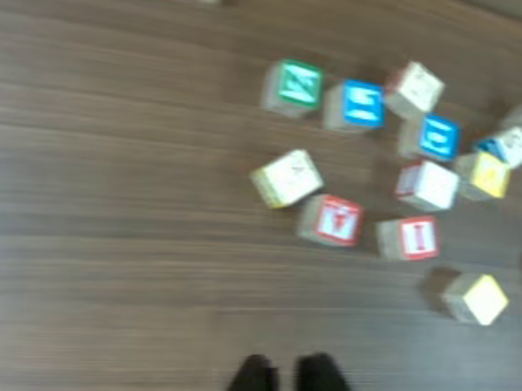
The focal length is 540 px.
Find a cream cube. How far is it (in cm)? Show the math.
Location: (285, 179)
Endpoints: (260, 194), (314, 165)
Span in pixels = sqrt((314 - 260)^2 + (194 - 165)^2) = 61 px
True span: about 4.4 cm
Distance from the camera = focal length * true span / span in pixels = 540 * 4.4 / 61 = 39.0 cm
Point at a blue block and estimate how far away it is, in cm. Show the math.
Location: (441, 133)
Endpoints: (434, 158), (443, 118)
Span in pixels = sqrt((443 - 434)^2 + (158 - 118)^2) = 41 px
True span: about 3.2 cm
Distance from the camera = focal length * true span / span in pixels = 540 * 3.2 / 41 = 42.1 cm
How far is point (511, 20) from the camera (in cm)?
48.9
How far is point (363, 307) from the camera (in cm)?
40.6
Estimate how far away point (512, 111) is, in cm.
47.4
